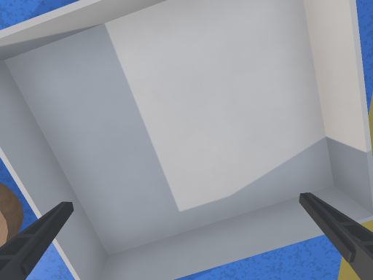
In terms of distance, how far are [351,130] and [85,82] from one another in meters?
0.262

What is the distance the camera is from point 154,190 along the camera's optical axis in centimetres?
28.4

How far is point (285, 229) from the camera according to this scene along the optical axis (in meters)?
0.254

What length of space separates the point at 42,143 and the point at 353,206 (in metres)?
0.331

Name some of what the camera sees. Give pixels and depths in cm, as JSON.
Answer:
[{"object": "bin", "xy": [185, 127], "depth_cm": 26.4}]

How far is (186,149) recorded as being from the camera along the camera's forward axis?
0.271 metres

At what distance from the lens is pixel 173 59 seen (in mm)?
243

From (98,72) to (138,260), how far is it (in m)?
0.215

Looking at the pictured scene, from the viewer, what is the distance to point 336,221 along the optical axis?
94mm

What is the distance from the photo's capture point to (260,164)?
0.280 metres

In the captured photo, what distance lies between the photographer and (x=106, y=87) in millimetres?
248

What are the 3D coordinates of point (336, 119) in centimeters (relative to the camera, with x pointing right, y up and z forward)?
(15.0, 2.1, 24.2)

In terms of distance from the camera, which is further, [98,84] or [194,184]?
[194,184]

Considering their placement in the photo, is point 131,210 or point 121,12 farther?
point 131,210

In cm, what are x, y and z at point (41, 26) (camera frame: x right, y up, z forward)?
(-10.9, 8.5, 18.1)

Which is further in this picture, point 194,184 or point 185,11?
point 194,184

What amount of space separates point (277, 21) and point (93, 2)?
0.169m

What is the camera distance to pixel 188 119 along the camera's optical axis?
10.29 inches
